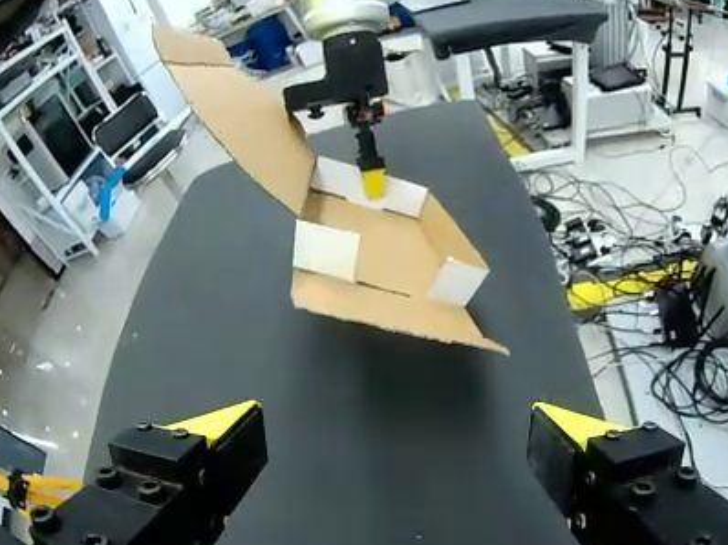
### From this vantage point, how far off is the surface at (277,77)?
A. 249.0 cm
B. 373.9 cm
B. 373.9 cm

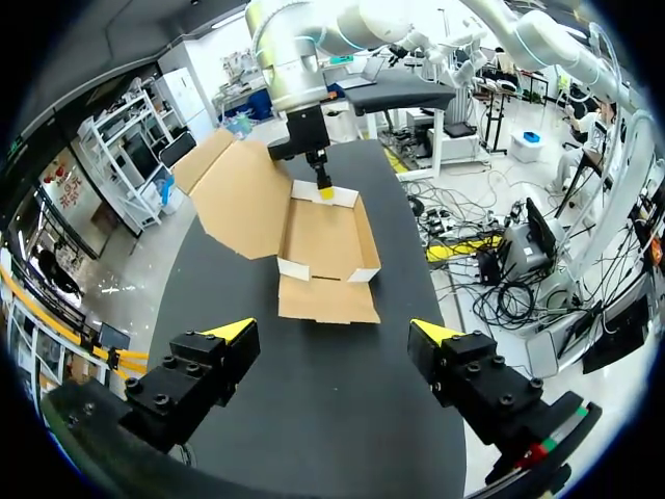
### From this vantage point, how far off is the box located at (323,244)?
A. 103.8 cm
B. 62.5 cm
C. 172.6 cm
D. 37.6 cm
D. 37.6 cm

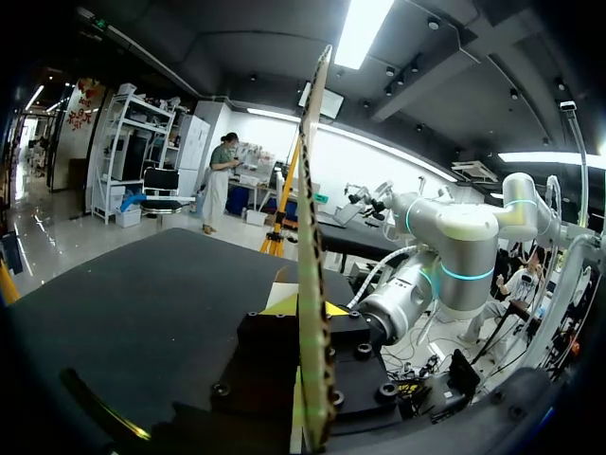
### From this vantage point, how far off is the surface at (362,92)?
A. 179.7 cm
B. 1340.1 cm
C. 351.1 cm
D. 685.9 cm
C. 351.1 cm

